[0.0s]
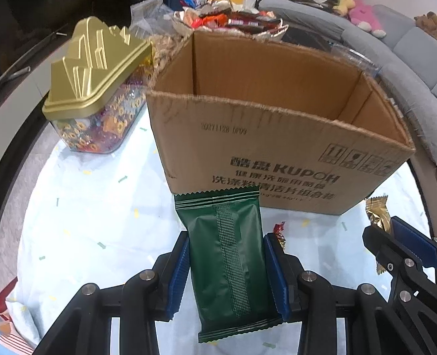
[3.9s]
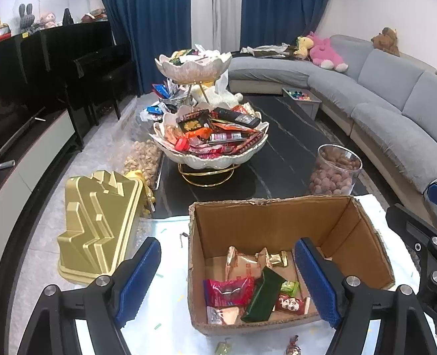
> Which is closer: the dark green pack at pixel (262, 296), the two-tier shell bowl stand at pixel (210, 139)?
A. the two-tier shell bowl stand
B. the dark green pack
B
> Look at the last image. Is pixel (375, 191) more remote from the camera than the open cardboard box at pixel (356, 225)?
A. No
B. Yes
B
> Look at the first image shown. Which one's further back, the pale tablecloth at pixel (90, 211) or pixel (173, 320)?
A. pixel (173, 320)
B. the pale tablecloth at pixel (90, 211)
B
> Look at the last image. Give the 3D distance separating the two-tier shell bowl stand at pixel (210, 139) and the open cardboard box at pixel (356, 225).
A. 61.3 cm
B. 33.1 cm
B
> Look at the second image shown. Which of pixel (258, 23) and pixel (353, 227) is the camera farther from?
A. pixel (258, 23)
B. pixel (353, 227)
A
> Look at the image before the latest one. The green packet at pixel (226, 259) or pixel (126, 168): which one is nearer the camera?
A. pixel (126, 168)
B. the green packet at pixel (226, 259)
B
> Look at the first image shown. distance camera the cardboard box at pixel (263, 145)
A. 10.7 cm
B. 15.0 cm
B
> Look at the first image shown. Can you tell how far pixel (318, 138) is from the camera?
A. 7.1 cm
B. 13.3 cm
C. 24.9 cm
B
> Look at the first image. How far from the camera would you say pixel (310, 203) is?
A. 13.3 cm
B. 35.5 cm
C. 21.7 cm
C
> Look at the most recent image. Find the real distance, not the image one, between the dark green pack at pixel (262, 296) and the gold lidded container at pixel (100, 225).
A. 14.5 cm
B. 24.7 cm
B
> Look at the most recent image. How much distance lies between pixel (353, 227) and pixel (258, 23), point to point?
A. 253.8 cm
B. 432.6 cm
A
